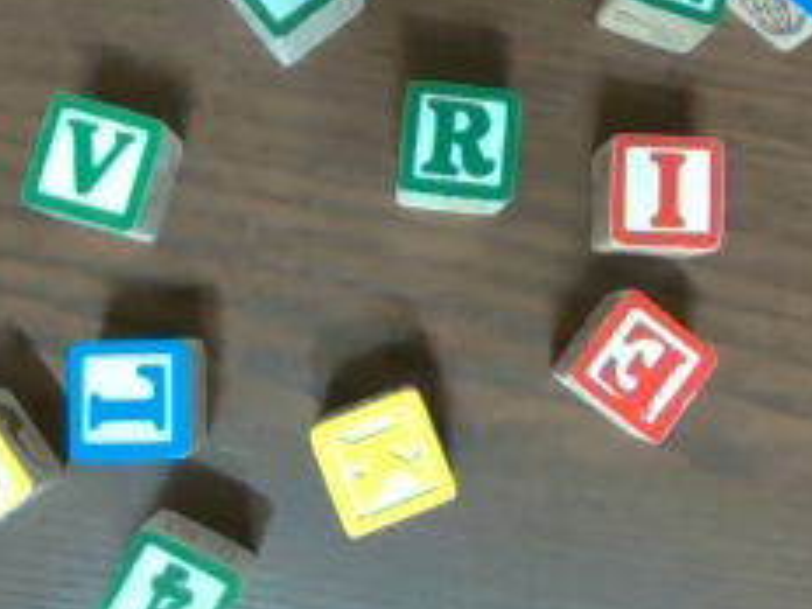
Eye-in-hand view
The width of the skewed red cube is 3.4 centimeters.
